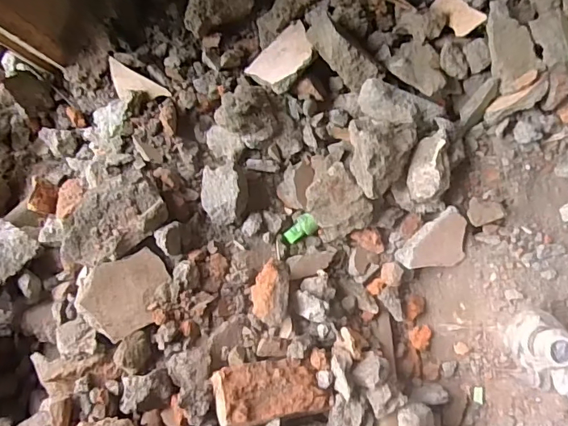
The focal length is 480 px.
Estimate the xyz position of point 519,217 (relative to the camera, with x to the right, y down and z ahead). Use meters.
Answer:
(0.222, 0.004, 0.448)

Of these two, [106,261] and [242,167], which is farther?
[242,167]

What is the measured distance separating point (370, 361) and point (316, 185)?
0.535ft

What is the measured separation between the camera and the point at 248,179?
1.529 ft

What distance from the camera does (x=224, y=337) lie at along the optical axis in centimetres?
41.6

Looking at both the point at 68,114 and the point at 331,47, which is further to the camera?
the point at 68,114

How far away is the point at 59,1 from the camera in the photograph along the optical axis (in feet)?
1.331

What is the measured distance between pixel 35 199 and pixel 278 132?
0.246 metres

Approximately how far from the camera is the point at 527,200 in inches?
17.72

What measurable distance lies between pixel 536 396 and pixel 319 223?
10.19 inches

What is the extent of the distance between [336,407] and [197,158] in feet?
0.862

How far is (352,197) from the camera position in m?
0.435

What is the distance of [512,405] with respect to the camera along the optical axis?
44.9cm

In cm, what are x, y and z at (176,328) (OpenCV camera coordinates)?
(-9.1, 9.8, 40.1)

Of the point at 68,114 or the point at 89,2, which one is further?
the point at 68,114

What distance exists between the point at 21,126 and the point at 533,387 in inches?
22.49

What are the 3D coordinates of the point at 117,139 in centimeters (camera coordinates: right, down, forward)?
(-15.5, -6.9, 44.3)

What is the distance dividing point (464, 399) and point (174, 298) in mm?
295

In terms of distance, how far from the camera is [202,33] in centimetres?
45.6

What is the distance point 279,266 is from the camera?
0.433 meters

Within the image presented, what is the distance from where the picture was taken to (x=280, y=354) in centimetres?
42.2
